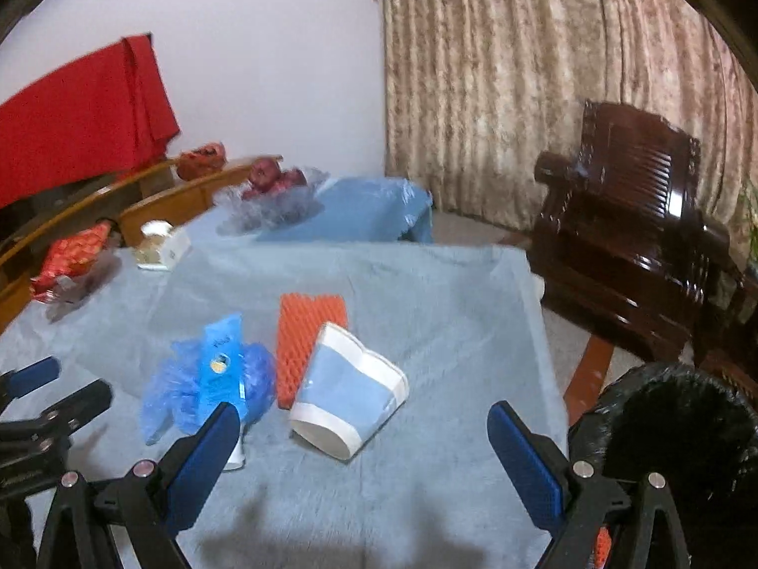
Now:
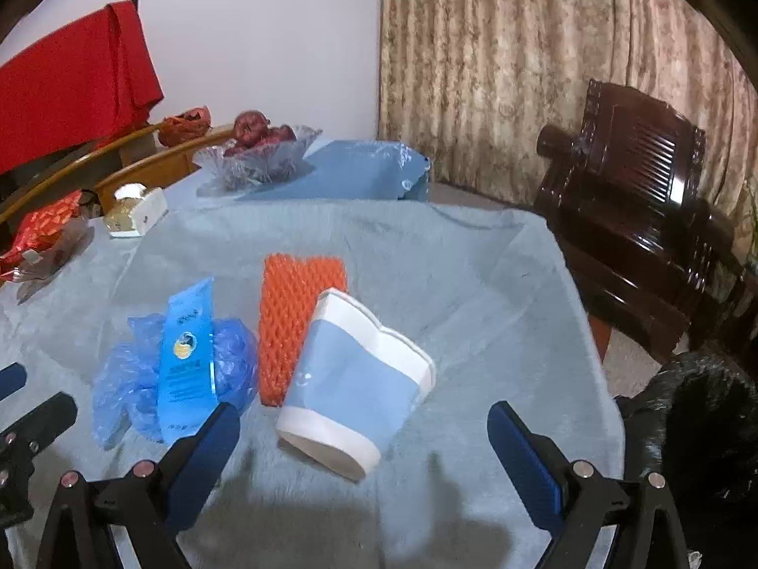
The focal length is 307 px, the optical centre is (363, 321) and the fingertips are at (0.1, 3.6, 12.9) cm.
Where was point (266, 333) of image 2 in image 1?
[282, 355]
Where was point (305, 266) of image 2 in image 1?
[313, 302]
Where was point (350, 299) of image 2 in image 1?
[342, 330]
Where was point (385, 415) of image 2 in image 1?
[366, 412]
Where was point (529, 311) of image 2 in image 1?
[496, 335]
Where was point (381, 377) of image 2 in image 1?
[365, 385]
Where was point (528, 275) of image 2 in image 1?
[498, 304]
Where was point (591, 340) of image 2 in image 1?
[545, 357]
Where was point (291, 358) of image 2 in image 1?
[301, 373]
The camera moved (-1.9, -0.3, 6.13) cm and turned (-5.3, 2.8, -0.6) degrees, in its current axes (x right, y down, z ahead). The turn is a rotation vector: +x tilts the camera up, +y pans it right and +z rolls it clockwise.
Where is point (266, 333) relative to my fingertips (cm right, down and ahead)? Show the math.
Match in image 1: (282, 355)
Lens distortion: small
With the camera's turn undone = (282, 355) rotated by (5.3, -2.8, 0.6) degrees = (266, 326)
Shift in y = 326 - 333 = -7 px, too small to triangulate
Depth by eye: about 19.1 cm
Right of the camera: about -6.3 cm
Down from the camera: about 0.8 cm
Offset = (right, down, depth) - fingertips = (-6.3, 0.8, 19.1) - (0.1, 3.6, 12.9) = (-6.4, -2.8, 6.2) cm
Would closing now pinch that exact spot? no
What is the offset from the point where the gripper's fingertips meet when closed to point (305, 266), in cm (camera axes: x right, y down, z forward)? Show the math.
Match in image 1: (313, 302)
Lens distortion: small
With the camera's turn undone = (313, 302) rotated by (5.3, -2.8, 0.6) degrees = (297, 272)
Shift in x = 297 - 305 = -8 px, too small to triangulate
Depth by eye: about 24.1 cm
Right of the camera: about -4.7 cm
Down from the camera: about -4.5 cm
Offset = (right, down, depth) - fingertips = (-4.7, -4.5, 24.1) - (0.1, 3.6, 12.9) = (-4.8, -8.1, 11.2) cm
Would closing now pinch that exact spot? no
